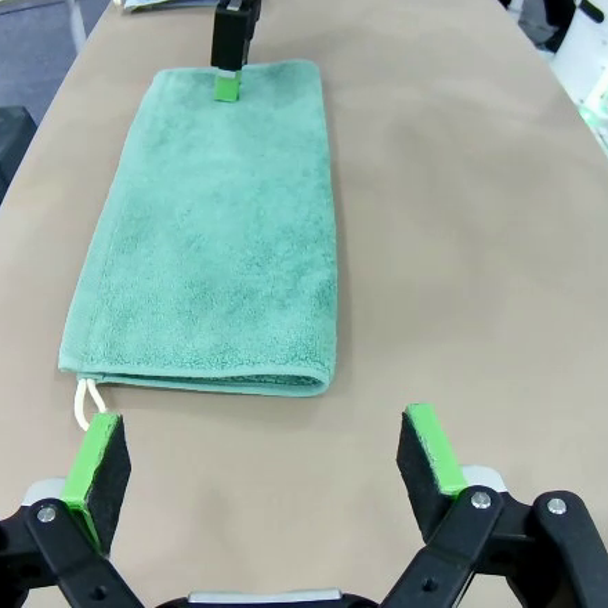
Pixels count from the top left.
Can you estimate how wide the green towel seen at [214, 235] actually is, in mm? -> 182 mm.
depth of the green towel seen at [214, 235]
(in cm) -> 36.7 cm.
